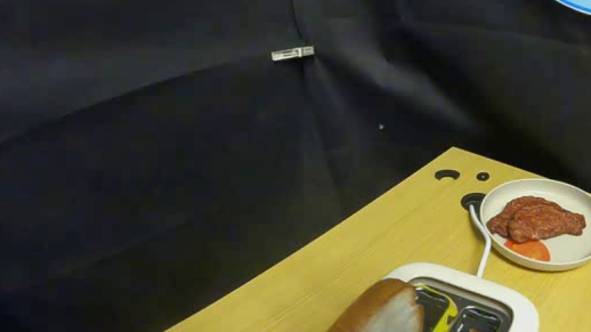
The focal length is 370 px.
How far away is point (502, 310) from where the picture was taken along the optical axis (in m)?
0.193

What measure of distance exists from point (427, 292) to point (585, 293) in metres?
0.289

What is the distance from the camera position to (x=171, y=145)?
2.398ft

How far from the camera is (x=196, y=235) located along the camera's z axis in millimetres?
805

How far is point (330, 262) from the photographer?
1.597 feet

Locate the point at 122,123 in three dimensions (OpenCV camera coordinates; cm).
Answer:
(-33.4, -9.6, 66.3)

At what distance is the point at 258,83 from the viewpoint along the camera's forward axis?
80.7cm

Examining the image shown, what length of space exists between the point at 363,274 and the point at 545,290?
0.774ft

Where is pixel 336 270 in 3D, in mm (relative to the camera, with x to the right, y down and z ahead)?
(50, 157, 470)

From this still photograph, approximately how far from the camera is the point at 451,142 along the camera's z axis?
0.759 metres

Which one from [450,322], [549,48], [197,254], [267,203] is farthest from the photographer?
[267,203]

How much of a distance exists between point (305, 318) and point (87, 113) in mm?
553

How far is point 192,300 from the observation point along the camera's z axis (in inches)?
32.67

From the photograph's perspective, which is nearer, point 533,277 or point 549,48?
point 533,277

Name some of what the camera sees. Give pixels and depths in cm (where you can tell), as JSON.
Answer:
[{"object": "cord", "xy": [480, 241]}, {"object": "round white plate", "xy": [587, 252], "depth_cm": 38.1}, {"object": "tomato slice", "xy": [528, 249], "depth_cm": 41.4}]

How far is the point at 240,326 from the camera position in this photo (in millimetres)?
405

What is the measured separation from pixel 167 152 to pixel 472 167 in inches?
23.77

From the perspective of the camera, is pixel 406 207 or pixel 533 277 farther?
pixel 406 207
